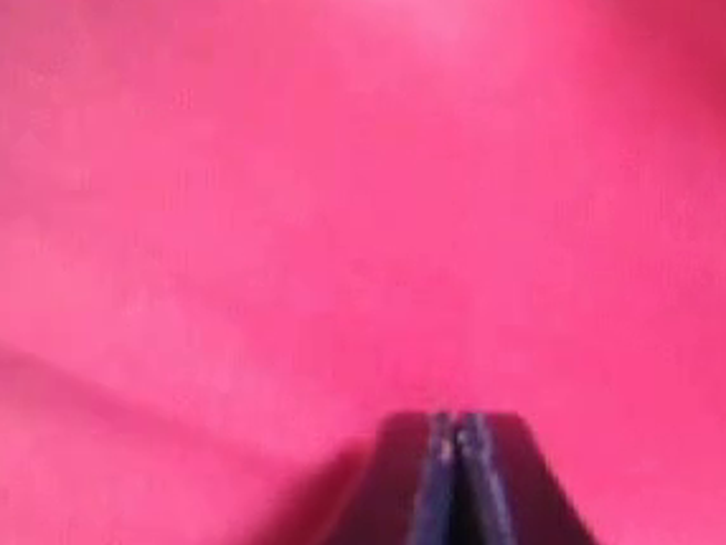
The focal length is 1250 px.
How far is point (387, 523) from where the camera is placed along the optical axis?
0.095m

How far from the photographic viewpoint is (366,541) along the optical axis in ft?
0.303

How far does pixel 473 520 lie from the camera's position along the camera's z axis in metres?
0.096

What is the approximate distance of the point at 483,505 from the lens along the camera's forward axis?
0.319 ft

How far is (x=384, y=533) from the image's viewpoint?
0.093 metres
